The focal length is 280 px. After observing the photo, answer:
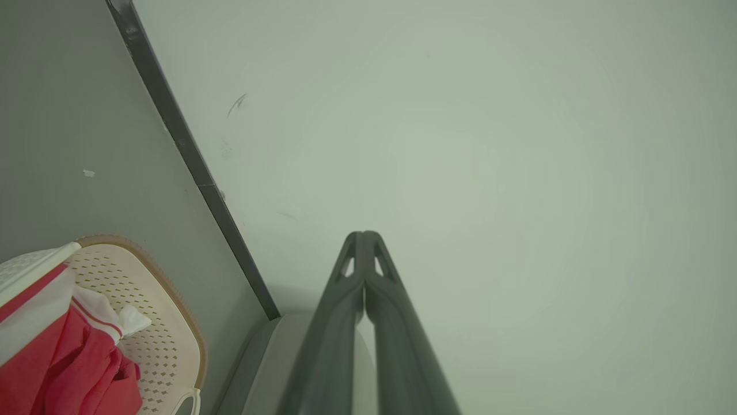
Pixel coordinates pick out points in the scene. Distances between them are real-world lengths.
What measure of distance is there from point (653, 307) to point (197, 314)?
3.431ft

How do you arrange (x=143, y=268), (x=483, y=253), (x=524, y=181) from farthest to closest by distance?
(x=483, y=253) > (x=524, y=181) > (x=143, y=268)

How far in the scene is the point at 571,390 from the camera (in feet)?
2.820

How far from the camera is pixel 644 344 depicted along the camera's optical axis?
27.70 inches

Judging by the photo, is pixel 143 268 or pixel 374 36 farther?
pixel 374 36

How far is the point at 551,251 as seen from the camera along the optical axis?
59.6 centimetres

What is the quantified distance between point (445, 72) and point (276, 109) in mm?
301

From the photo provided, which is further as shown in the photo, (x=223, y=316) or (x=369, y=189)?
(x=223, y=316)

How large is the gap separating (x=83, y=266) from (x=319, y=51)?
444 millimetres

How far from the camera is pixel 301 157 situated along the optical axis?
1.835 ft

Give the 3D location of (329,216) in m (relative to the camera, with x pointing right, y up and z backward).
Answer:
(-0.084, -0.033, -0.629)

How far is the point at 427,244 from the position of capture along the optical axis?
635 mm

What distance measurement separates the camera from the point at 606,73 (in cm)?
40.5

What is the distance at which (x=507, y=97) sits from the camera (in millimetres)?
449

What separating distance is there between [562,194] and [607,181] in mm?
76

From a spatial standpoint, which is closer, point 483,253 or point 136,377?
point 136,377

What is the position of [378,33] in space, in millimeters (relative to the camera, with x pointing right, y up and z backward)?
(17, 261, -429)

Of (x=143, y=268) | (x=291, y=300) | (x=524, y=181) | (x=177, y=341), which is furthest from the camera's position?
(x=291, y=300)

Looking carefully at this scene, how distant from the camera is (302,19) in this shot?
1.410 ft

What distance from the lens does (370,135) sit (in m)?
0.518

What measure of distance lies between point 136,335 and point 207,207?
0.301m

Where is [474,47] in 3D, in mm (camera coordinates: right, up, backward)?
(163, 235, -421)

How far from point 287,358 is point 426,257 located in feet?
1.259
